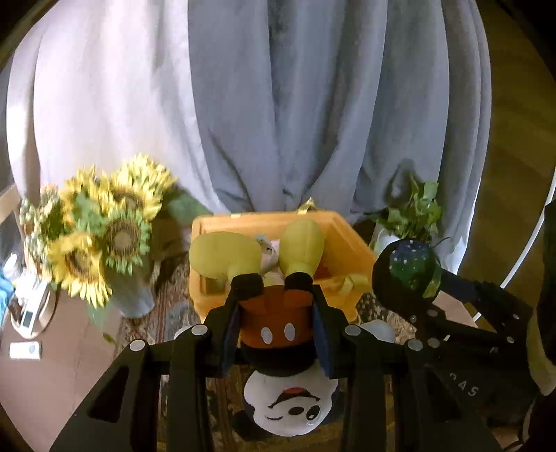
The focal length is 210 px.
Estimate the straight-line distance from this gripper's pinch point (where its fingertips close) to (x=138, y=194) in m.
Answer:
0.243

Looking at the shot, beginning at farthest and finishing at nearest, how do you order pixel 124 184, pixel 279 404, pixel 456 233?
pixel 456 233 → pixel 124 184 → pixel 279 404

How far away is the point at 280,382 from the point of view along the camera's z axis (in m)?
0.087

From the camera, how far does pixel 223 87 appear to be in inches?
11.01

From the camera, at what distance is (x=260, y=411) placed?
0.080m

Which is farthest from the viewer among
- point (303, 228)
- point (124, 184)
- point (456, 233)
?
point (456, 233)

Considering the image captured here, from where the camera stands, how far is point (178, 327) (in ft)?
1.090

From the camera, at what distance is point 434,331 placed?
0.085 metres

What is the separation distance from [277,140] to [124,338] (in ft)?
1.521

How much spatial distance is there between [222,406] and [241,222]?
31.9 centimetres

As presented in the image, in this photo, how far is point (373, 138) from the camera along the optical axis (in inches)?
16.44

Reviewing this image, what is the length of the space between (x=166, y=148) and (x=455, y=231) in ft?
2.225

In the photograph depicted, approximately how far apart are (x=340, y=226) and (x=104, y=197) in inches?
16.02

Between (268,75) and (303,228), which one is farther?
(268,75)

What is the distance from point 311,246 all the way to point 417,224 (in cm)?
36.9

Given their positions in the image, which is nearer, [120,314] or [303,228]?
[303,228]

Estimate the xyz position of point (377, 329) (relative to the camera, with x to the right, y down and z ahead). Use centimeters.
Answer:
(5.4, 5.1, 9.6)

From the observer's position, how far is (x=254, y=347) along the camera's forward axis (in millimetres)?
92

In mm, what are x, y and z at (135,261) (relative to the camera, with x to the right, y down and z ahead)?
(-155, 30, 198)

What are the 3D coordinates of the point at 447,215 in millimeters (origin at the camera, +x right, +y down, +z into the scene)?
(414, -47, 390)

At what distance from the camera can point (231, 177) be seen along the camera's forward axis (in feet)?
1.507

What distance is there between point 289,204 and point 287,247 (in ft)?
1.170

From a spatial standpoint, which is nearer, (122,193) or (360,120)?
(122,193)

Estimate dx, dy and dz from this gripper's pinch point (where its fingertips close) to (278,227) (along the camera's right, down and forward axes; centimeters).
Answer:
(0.4, -5.0, 28.4)

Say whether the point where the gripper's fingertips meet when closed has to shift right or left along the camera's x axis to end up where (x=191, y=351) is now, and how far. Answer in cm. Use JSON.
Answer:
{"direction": "left", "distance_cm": 3.0}

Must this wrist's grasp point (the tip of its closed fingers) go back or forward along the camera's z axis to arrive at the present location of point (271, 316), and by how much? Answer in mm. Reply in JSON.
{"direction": "back", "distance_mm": 37}

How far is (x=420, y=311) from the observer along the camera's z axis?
101 millimetres
